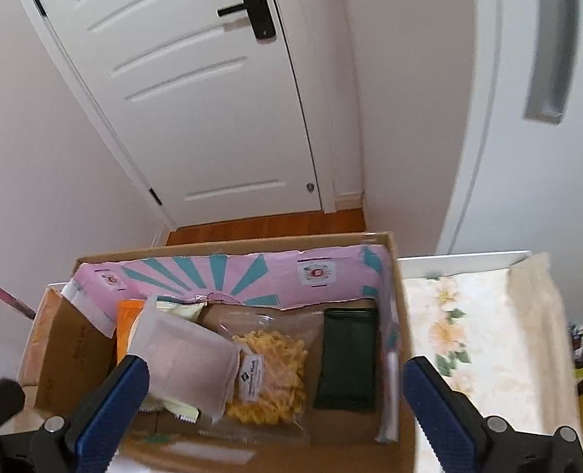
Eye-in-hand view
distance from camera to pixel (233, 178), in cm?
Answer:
around 126.0 centimeters
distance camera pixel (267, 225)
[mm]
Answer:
around 1405 millimeters
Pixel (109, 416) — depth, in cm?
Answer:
around 6.3 centimeters
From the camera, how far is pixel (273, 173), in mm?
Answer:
around 1241 millimeters
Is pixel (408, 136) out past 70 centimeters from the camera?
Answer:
no
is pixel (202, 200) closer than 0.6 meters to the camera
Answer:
no
